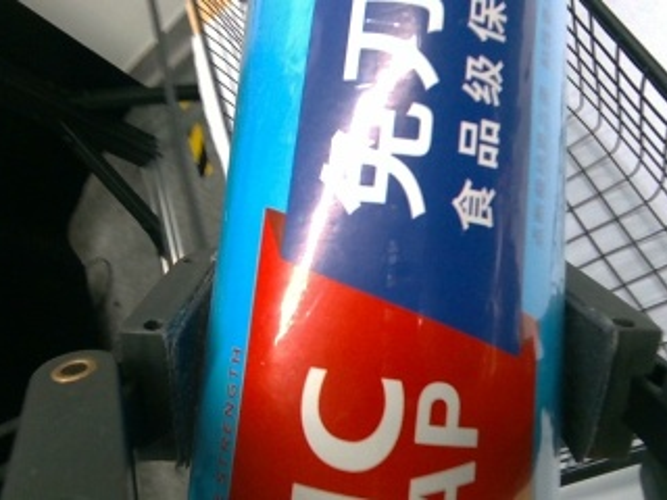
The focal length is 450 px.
[request] Along the viewing direction, how far away is pixel (478,186)?
[reply] It's roughly 2.5 inches from the lens.
[request] Along the viewing direction, how far away is pixel (407,238)?
[reply] Approximately 2.4 inches.
[request] Where along the depth axis is pixel (549,373), counting from the camera?
[reply] Close to 2.7 inches.
